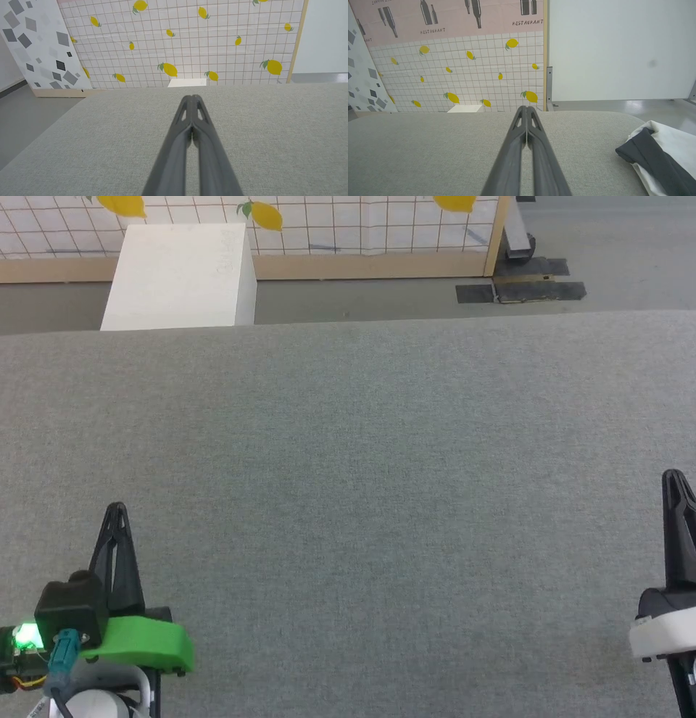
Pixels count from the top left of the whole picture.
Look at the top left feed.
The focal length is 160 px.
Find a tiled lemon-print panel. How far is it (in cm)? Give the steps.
Position in the image: (186, 39)
Opposite edges: (73, 45), (297, 30)
Apparent size = sqrt((297 - 73)^2 + (45 - 30)^2) = 225 px
True size: about 128.8 cm
Distance from the camera = focal length * true size / apparent size = 160 * 128.8 / 225 = 91.6 cm
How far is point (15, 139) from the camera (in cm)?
88.7
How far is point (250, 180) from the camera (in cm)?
19.1
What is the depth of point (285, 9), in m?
0.752
